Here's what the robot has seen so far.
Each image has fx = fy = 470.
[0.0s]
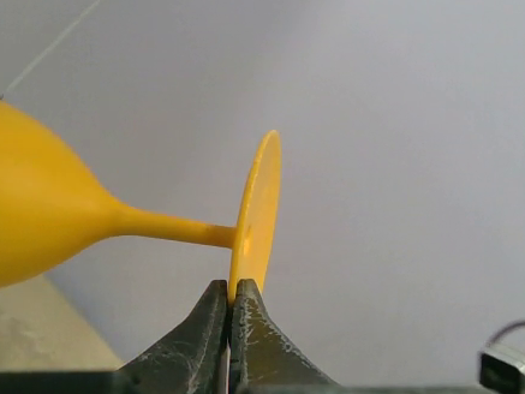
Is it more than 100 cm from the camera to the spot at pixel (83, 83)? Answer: nope
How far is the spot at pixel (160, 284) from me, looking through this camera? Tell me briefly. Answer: The spot at pixel (160, 284) sits about 77.2 cm away.
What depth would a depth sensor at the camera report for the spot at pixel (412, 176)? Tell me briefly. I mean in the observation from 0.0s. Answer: Close to 69.3 cm.
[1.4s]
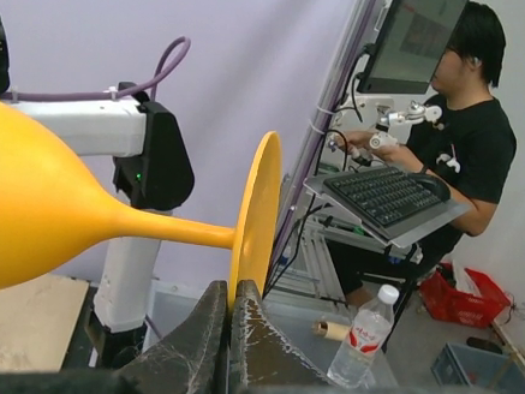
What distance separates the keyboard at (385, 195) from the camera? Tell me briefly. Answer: It's roughly 82.4 cm from the lens.
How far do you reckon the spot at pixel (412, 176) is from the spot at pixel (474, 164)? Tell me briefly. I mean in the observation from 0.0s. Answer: ~8.9 cm
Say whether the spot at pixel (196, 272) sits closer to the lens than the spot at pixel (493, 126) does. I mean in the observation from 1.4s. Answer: yep
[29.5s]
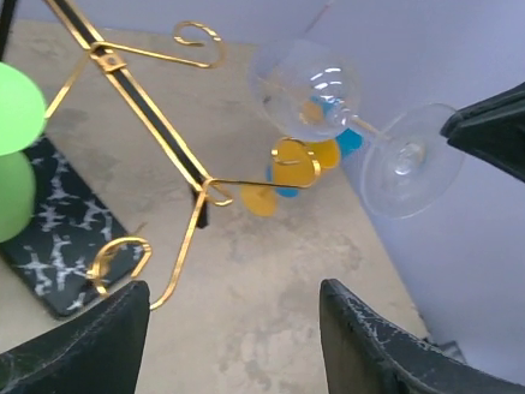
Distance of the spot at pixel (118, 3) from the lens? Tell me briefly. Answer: 78.5 cm or so.
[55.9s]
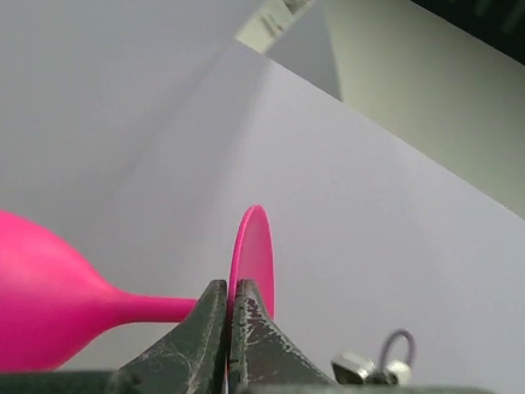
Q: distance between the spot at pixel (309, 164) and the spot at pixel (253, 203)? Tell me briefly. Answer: roughly 13.5 cm
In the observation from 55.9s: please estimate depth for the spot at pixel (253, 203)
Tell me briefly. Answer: That's 93.7 cm.
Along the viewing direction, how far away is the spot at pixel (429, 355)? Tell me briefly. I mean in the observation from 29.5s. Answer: The spot at pixel (429, 355) sits about 8.6 cm away.
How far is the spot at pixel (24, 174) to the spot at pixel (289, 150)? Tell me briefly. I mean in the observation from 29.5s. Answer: About 39.1 cm.
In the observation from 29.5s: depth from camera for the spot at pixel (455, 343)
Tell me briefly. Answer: 89.5 cm from the camera.
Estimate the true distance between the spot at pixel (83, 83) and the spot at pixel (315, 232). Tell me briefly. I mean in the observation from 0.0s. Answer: Estimated: 42.5 cm.
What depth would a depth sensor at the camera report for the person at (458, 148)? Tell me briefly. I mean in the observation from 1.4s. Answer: Looks like 140.1 cm.
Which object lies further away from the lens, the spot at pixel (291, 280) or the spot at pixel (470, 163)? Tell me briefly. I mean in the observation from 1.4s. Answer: I think the spot at pixel (470, 163).
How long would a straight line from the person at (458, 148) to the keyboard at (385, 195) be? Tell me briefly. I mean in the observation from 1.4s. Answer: Just about 70.0 cm.
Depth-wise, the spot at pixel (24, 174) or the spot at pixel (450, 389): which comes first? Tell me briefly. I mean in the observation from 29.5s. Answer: The spot at pixel (450, 389) is closest.
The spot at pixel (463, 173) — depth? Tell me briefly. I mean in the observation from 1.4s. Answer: Depth: 138.2 cm.
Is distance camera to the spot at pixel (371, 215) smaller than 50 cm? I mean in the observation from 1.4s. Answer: nope
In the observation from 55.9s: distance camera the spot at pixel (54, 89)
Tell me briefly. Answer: Estimated at 70.1 cm.
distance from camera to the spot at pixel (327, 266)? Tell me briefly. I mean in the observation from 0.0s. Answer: 73.9 cm or so.
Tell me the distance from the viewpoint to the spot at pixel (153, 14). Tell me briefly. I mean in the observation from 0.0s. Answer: The camera is 68.6 cm from the spot at pixel (153, 14).
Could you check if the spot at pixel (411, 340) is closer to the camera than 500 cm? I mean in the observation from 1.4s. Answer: yep
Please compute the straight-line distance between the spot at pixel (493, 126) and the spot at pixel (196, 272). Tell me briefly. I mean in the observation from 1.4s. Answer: About 97.9 cm, straight-line.
